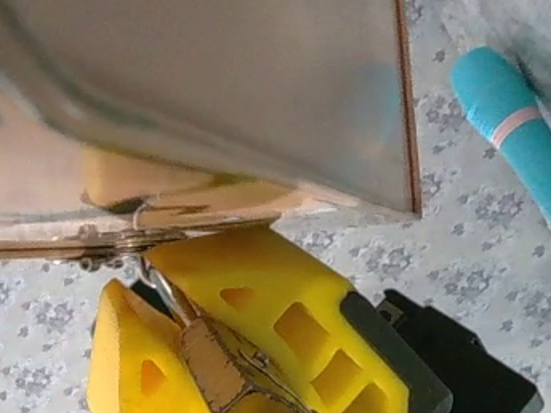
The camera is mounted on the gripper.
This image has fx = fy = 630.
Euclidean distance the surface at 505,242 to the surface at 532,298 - 2.6 inches.
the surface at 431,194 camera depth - 26.3 inches.
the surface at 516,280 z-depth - 25.6 inches.
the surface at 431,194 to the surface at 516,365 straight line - 8.1 inches.
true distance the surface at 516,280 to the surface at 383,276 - 5.5 inches.
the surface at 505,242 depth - 25.7 inches.
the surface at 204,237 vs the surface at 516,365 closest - The surface at 204,237.
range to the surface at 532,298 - 25.5 inches.
